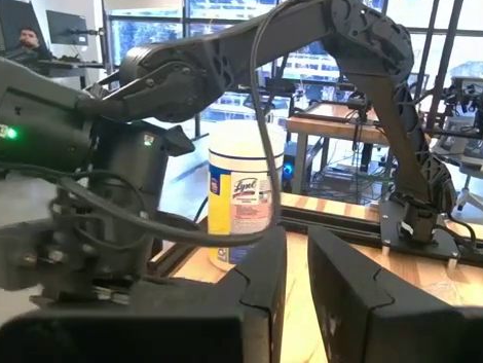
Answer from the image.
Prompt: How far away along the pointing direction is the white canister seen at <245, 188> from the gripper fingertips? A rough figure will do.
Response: The white canister seen at <245, 188> is 0.32 metres ahead.

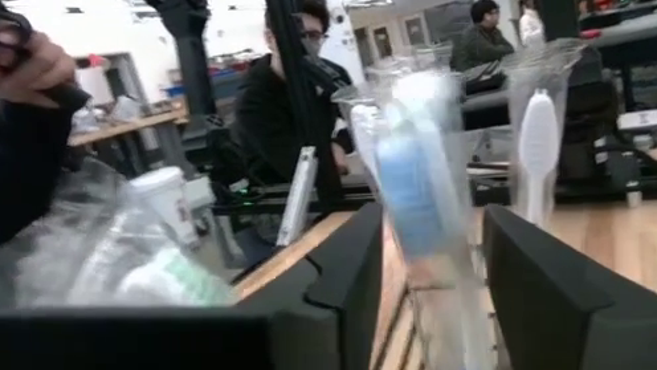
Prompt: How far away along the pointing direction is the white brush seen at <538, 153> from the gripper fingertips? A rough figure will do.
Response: The white brush seen at <538, 153> is 0.05 metres ahead.

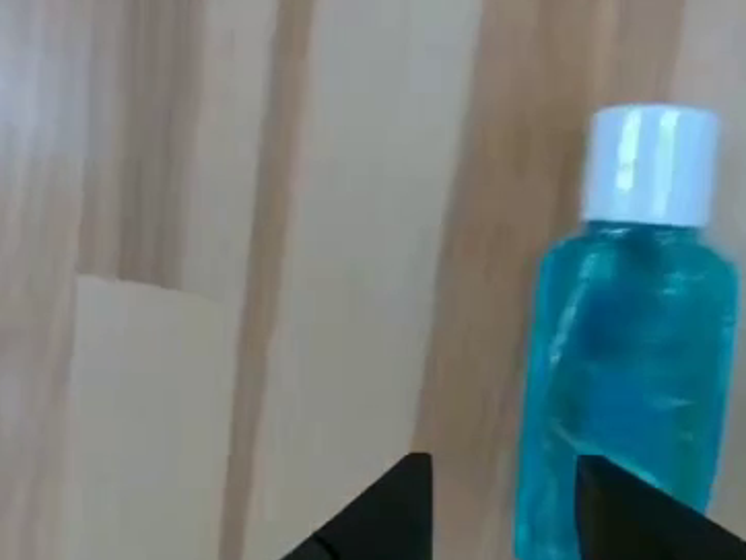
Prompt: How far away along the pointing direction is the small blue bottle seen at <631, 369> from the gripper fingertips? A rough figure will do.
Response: The small blue bottle seen at <631, 369> is 0.02 metres ahead.

